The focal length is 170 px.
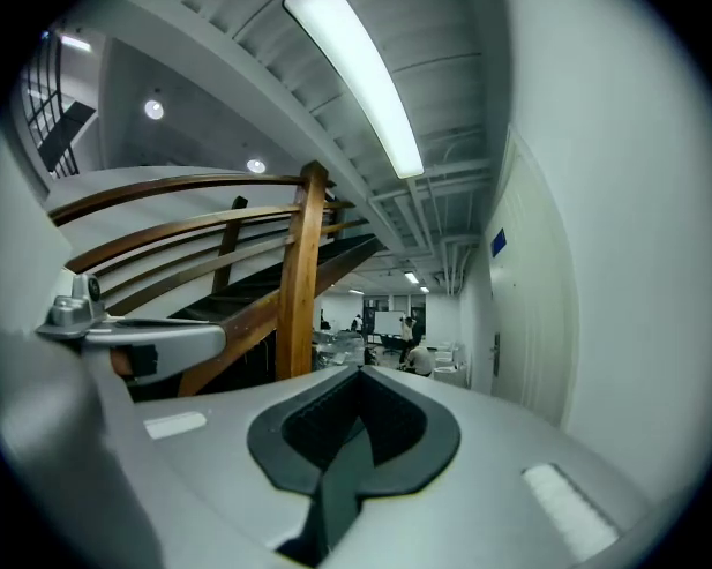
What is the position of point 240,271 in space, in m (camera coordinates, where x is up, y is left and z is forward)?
(0.146, 1.360, 1.841)

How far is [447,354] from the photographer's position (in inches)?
160.39

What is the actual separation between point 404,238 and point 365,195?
1380 mm

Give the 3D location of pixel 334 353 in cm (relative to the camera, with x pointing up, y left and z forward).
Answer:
(-54.6, 17.4, 131.5)

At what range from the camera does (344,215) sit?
11.605ft

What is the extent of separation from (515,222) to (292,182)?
1302 millimetres

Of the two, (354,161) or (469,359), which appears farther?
(469,359)

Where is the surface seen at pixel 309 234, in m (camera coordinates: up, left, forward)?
(0.292, 0.272, 0.984)

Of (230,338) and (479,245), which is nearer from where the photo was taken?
(230,338)

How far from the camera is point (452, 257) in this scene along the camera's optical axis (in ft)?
8.179

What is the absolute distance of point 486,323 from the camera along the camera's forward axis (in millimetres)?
1679

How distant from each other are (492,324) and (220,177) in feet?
7.473

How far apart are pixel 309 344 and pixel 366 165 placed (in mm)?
1463

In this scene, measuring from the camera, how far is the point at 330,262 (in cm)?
139.5

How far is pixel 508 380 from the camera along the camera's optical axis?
77.2cm

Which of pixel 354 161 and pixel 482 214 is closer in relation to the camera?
pixel 354 161

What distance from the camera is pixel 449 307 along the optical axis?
4.489 meters

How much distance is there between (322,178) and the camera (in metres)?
1.095

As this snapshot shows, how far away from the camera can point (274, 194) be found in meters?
2.231

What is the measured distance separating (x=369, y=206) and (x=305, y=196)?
773mm

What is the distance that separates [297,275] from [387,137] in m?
0.890

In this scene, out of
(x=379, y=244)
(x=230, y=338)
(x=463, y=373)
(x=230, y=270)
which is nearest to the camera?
(x=230, y=338)

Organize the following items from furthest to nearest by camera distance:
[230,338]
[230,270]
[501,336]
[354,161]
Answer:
[230,270], [354,161], [501,336], [230,338]
